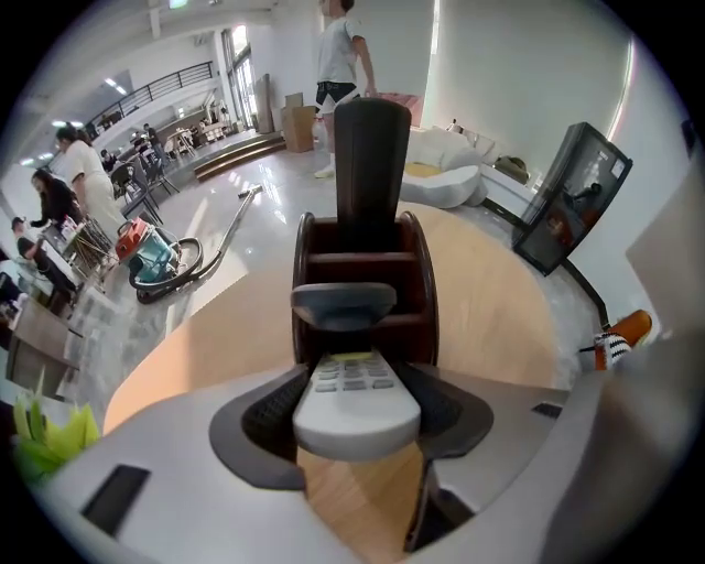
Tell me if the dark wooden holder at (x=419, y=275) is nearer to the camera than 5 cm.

No

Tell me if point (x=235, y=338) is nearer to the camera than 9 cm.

No

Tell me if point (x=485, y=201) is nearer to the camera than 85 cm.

No

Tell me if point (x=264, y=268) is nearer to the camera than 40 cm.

Yes

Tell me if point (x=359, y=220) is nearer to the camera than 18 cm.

Yes

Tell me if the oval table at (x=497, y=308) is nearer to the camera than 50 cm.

Yes

